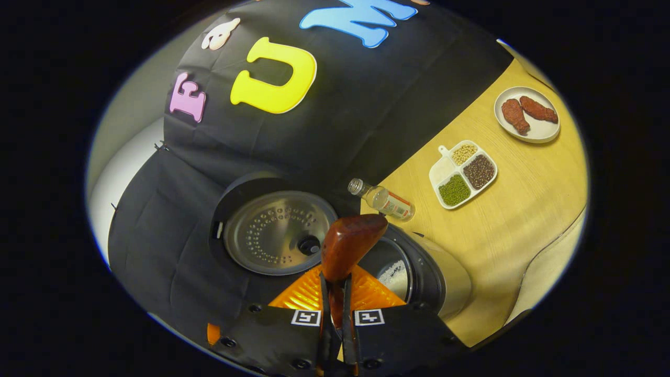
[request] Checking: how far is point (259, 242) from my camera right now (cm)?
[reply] 22.4 centimetres
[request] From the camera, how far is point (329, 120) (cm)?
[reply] 51.7 centimetres
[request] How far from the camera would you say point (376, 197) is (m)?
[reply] 0.381 metres
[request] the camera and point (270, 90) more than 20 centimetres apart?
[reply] yes
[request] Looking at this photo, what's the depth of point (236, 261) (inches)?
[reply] 8.1 inches
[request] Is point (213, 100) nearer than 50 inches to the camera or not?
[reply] yes
